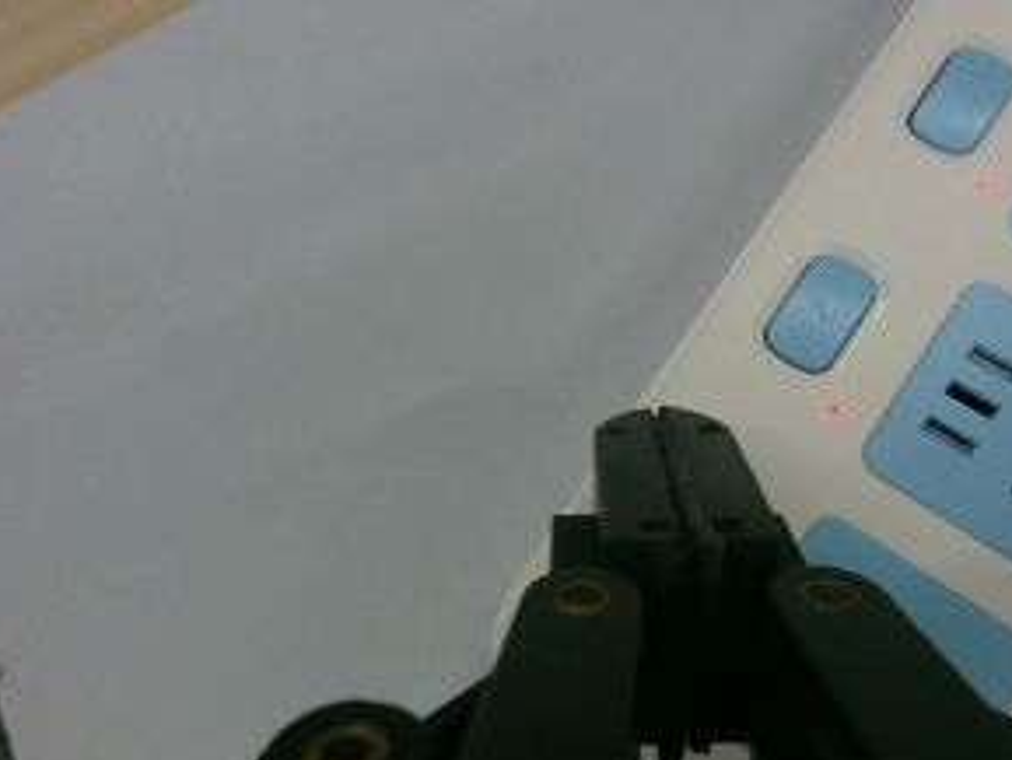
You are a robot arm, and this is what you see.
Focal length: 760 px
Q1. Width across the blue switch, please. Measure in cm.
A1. 1.2cm.

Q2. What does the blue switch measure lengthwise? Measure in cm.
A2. 1.8cm.

